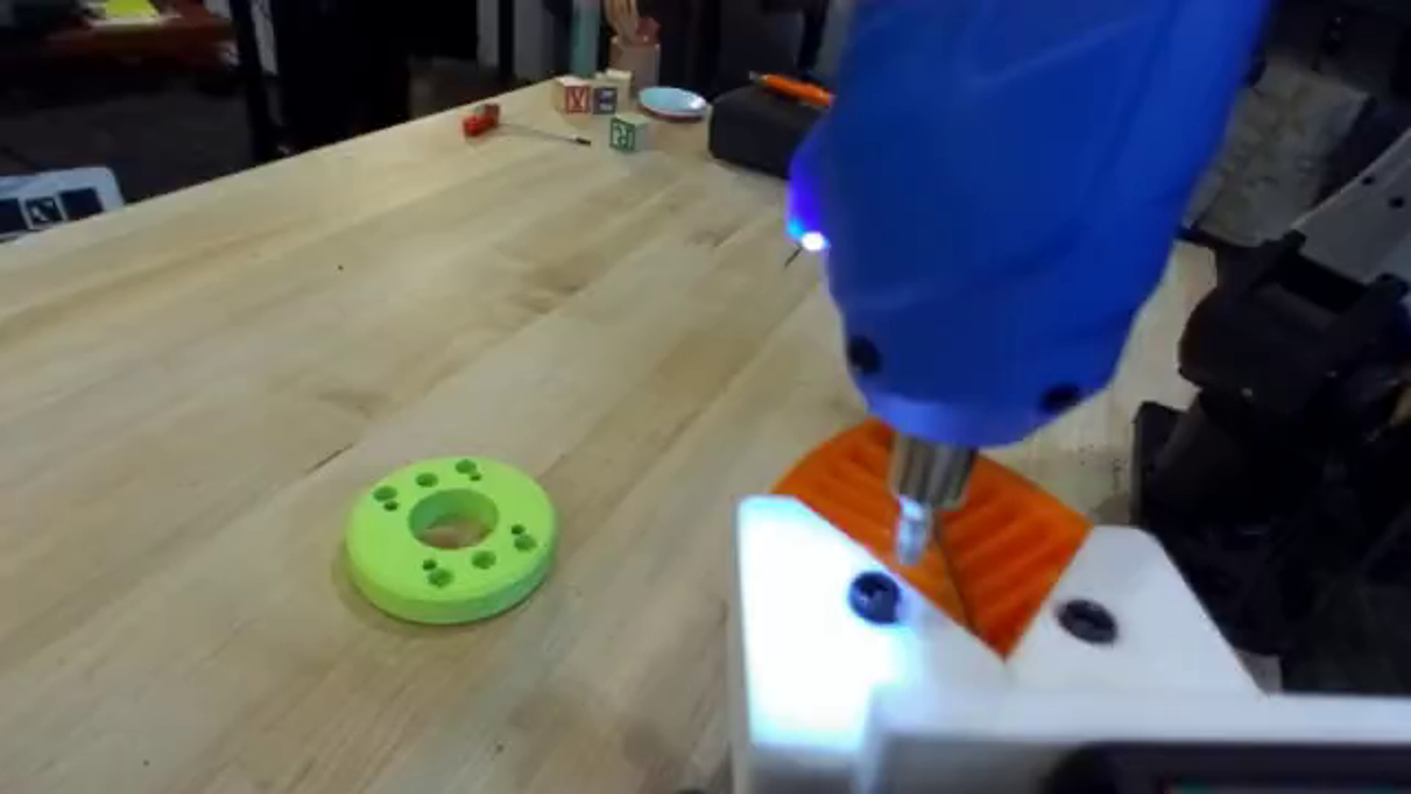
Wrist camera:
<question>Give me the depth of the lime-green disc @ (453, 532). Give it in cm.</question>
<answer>I'd estimate 37.0 cm.</answer>
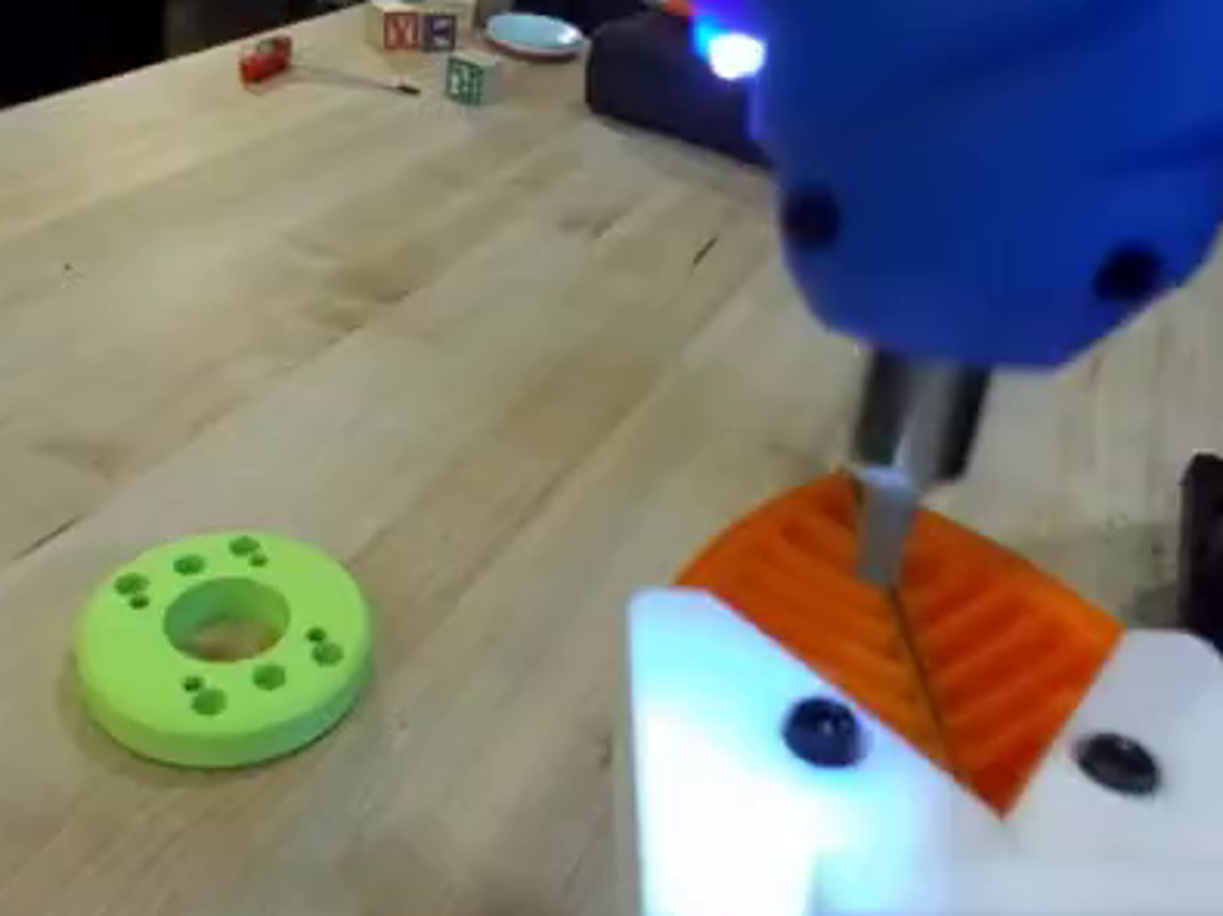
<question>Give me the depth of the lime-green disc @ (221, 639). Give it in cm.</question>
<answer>I'd estimate 36.9 cm.</answer>
